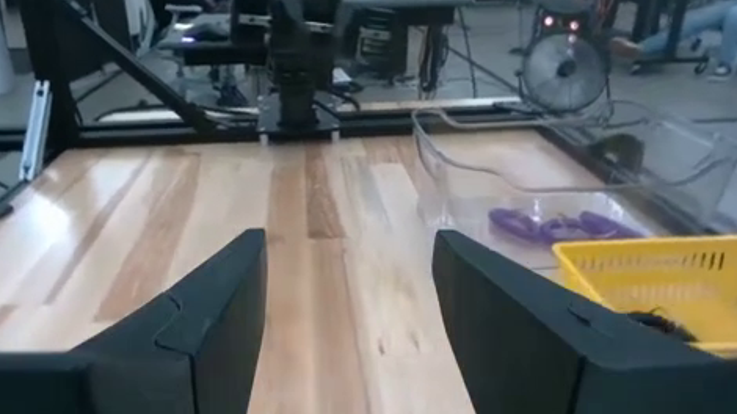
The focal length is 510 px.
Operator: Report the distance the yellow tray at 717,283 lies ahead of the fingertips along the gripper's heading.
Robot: 23.4 cm.
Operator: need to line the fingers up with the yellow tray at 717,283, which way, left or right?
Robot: Right.
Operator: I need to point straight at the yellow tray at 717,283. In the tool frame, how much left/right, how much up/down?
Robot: 30.6 cm to the right and 16.9 cm down.
